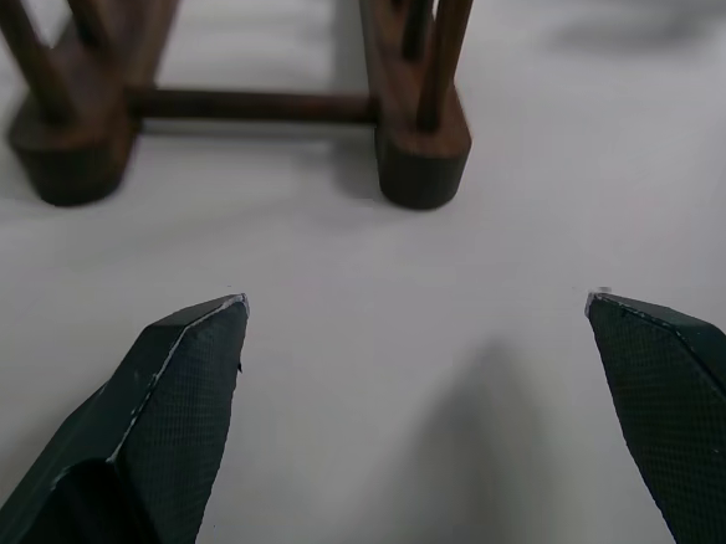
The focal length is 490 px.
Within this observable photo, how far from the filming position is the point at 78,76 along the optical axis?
0.14 meters

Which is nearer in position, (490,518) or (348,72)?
(490,518)

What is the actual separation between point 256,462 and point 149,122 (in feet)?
0.36

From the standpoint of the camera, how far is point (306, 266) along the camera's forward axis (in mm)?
122

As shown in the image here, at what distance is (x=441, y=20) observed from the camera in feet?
0.36

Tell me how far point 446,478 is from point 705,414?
4.6 cm

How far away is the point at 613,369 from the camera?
0.297ft

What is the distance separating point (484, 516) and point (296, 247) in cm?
7.3

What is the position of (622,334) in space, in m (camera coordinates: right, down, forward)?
(0.047, 0.011, 0.088)

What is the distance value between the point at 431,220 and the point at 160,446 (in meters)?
0.09

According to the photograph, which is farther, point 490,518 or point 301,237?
point 301,237

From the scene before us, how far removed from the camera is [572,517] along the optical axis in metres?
0.09

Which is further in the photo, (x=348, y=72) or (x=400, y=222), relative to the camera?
(x=348, y=72)

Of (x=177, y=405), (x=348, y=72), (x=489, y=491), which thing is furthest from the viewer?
(x=348, y=72)

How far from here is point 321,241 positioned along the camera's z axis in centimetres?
12.7

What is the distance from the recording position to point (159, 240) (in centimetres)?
12.2

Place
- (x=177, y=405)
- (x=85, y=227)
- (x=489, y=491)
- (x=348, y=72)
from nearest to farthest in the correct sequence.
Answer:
(x=177, y=405) < (x=489, y=491) < (x=85, y=227) < (x=348, y=72)

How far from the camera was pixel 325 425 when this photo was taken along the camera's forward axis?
9.7cm

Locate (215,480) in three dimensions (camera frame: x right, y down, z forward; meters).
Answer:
(-0.026, 0.036, 0.086)

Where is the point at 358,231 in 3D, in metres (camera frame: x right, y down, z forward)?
(-0.001, -0.011, 0.131)

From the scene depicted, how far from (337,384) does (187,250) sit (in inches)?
1.98

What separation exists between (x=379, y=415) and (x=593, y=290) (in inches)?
2.53

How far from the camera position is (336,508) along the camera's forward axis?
0.09 meters
